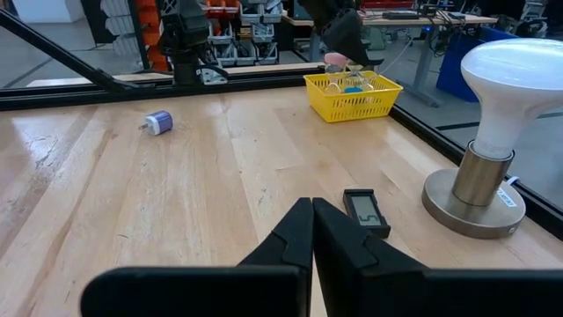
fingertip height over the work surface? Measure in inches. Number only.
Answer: 5.9
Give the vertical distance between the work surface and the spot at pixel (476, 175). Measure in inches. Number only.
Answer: 2.3
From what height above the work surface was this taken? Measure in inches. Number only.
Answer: 8.9
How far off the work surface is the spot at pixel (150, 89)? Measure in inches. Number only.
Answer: 0.8
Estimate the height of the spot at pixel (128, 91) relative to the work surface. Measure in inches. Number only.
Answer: 0.8
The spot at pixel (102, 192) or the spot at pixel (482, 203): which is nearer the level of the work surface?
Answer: spot at pixel (102, 192)
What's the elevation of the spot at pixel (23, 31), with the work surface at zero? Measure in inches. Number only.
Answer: 5.3
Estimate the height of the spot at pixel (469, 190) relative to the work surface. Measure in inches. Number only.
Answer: 1.5
